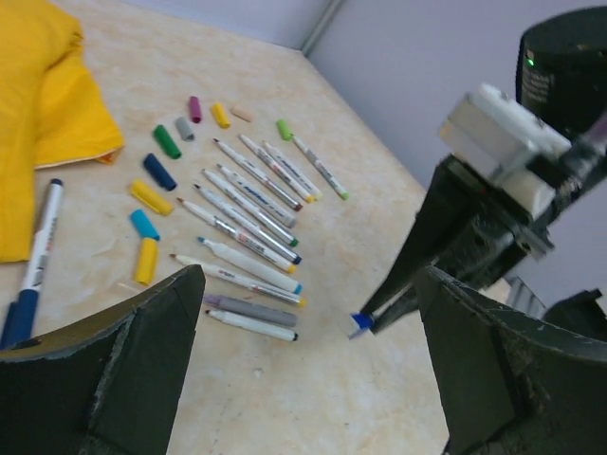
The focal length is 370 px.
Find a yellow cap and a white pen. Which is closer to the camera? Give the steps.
Yellow cap: at (142, 191), depth ≈ 32.8 cm
White pen: at (306, 151), depth ≈ 56.5 cm
Compare the depths: 32.8 < 56.5
Answer: yellow cap
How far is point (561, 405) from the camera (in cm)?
6.3
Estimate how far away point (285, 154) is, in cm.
53.4
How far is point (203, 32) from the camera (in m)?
0.634
